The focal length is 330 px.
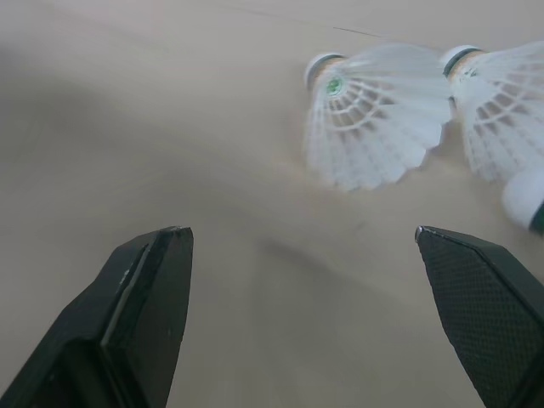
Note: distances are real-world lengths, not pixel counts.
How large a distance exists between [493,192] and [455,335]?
10.5cm

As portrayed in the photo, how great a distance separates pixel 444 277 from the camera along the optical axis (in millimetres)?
86

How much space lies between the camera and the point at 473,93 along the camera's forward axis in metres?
0.181

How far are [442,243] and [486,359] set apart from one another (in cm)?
2.9

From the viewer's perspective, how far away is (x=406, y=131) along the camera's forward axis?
17.8 cm

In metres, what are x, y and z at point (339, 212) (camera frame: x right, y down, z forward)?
(0.031, 0.003, 0.152)

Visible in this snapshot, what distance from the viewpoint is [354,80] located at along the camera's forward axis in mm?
196

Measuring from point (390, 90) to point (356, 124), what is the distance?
2.7 cm

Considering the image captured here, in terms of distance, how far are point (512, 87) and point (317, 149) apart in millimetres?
109

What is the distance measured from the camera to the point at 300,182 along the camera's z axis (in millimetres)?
165

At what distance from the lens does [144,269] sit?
6.7 centimetres

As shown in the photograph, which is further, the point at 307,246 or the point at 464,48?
the point at 464,48

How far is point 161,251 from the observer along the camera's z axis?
0.073 meters

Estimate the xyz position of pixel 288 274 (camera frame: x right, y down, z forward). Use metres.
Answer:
(0.006, 0.026, 0.125)

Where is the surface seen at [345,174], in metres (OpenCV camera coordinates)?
(0.037, -0.016, 0.169)

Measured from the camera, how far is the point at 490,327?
0.221 feet

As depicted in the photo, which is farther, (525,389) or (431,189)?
(431,189)

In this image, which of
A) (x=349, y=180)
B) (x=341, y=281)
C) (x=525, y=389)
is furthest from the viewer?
(x=349, y=180)

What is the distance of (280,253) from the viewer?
5.25 inches

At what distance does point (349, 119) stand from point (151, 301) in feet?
0.513

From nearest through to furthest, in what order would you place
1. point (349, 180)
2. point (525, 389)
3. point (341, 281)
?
point (525, 389) < point (341, 281) < point (349, 180)
